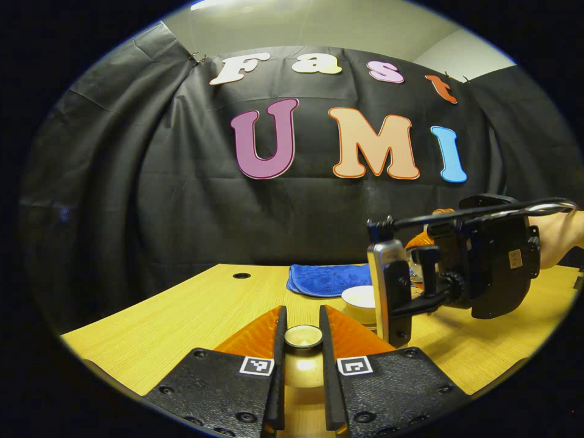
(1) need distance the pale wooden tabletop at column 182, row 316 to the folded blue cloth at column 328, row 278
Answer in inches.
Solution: They're about 12.4 inches apart.
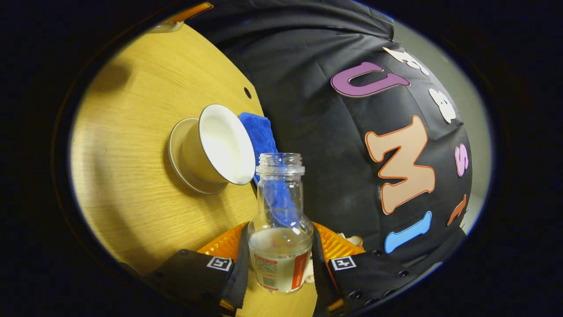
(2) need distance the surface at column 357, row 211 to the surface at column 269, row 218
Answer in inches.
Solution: They're about 18.2 inches apart.
